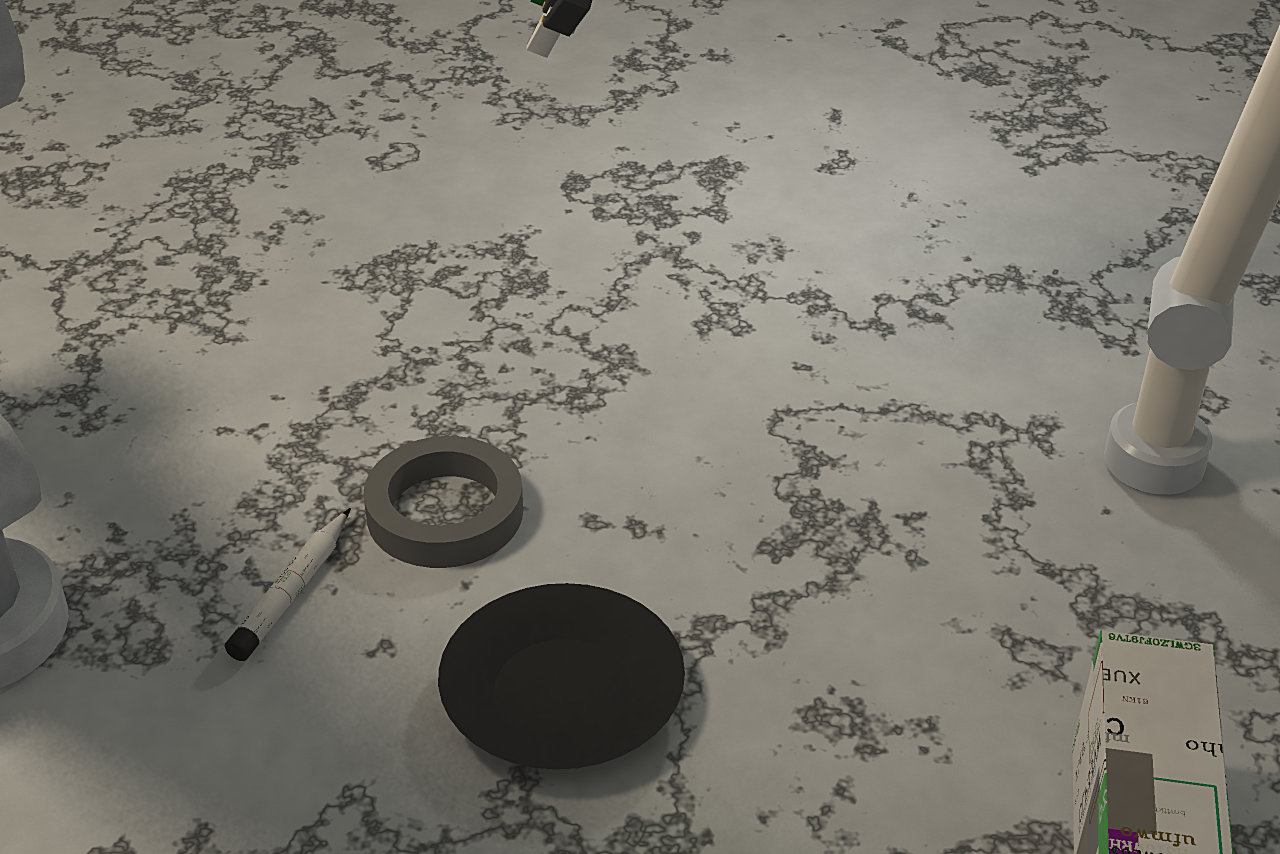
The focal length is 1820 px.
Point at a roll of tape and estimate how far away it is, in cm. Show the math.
Position in the image: (451, 537)
Edge pixels: (365, 509), (522, 494)
Apparent span = √((522 − 365)² + (509 − 494)²) = 158 px
Real span ≈ 10.8 cm
Distance = focal length × real span ÷ apparent span = 1820 × 10.8 ÷ 158 = 124.4 cm
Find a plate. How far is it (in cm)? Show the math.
Position in the image: (561, 676)
Edge pixels: (438, 683), (684, 669)
Apparent span = √((684 − 438)² + (683 − 669)²) = 246 px
Real span ≈ 15.4 cm
Distance = focal length × real span ÷ apparent span = 1820 × 15.4 ÷ 246 = 113.9 cm
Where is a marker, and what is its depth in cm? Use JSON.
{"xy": [284, 590], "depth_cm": 119.9}
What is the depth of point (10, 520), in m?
1.119
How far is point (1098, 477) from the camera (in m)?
1.309
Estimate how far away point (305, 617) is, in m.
1.202
